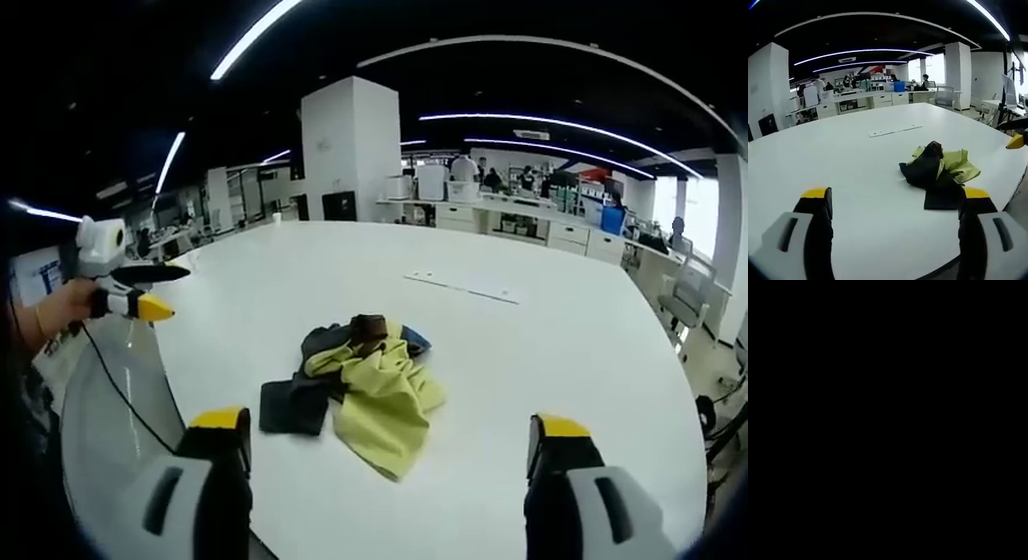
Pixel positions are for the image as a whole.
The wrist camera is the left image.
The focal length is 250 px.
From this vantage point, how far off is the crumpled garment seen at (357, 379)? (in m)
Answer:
0.267 metres
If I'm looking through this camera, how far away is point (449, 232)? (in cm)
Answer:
112.0 centimetres
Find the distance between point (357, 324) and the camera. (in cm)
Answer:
31.2 centimetres
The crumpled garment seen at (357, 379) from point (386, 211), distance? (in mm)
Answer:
2856 millimetres
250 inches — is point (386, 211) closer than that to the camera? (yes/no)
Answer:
Yes
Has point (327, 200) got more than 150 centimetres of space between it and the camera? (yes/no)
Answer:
Yes
